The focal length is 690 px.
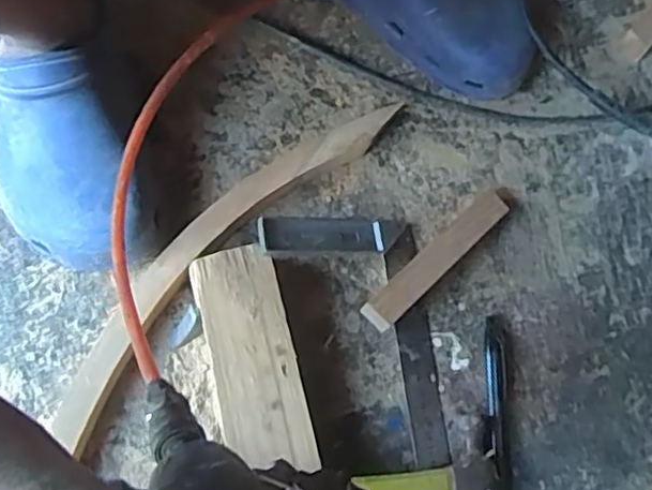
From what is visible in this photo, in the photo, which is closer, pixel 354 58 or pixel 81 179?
pixel 81 179

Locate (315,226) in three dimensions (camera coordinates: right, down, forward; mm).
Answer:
(-8, -13, 499)

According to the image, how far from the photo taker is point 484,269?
52.5cm

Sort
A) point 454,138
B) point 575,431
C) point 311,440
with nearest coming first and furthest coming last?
point 311,440 → point 575,431 → point 454,138

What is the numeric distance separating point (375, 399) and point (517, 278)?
0.143 metres

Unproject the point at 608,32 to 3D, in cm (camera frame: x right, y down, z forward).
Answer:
(24.4, -18.4, 59.7)

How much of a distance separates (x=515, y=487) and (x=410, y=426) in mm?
81

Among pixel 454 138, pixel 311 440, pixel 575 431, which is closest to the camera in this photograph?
pixel 311 440

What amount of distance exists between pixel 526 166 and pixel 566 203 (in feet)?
0.140

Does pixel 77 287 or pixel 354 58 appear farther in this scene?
pixel 354 58

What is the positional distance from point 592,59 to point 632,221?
150mm

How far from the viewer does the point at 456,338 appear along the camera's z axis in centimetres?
50.8

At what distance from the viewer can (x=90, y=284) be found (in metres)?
0.506

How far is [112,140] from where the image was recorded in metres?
0.478

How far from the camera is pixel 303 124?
55.9cm

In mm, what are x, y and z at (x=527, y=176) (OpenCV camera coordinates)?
(161, -55, 553)

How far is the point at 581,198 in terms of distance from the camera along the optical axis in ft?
1.797

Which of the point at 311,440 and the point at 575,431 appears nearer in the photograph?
the point at 311,440

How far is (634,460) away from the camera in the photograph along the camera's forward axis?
0.485 metres

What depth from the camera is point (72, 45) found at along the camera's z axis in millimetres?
460

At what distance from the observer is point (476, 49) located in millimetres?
525

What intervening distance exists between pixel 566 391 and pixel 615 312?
7.2 centimetres

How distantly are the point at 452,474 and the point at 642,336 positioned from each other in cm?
18.2
